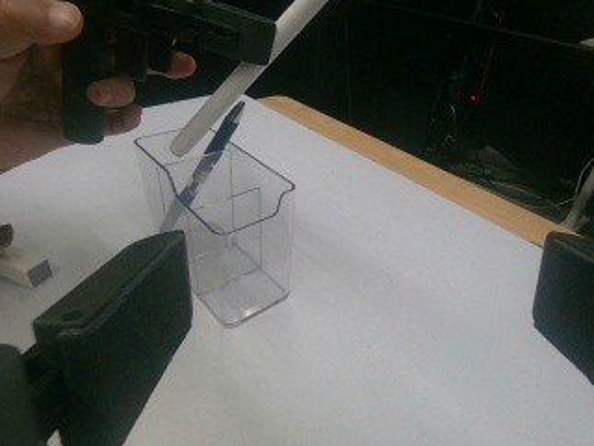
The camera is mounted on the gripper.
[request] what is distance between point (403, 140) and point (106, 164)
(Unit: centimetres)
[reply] about 146.9 centimetres
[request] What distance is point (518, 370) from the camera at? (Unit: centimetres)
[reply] about 27.5 centimetres
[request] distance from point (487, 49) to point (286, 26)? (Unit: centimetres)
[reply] about 215.2 centimetres
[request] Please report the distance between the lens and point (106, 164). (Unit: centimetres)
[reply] about 49.1 centimetres
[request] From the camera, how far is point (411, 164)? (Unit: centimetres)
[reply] about 58.2 centimetres
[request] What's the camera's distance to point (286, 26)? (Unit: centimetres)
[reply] about 22.3 centimetres
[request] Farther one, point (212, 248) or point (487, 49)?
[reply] point (487, 49)
